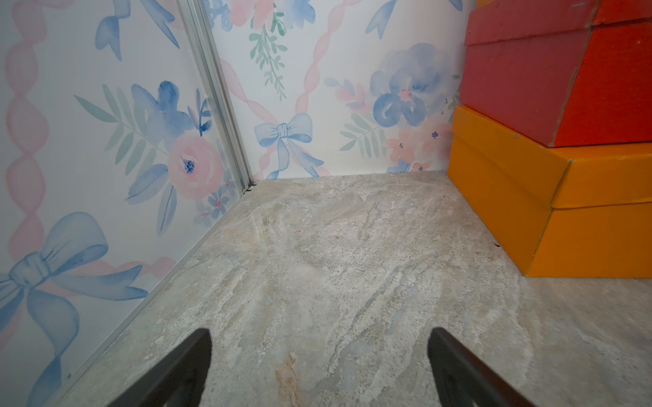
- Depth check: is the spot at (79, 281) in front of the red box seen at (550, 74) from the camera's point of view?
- No
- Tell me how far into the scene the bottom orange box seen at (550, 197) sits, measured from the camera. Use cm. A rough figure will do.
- 19cm
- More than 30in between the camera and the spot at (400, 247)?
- No
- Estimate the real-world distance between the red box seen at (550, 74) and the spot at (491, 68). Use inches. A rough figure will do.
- 4in
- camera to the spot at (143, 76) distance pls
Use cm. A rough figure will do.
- 35cm
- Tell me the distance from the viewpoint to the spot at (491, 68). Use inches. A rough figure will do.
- 11in
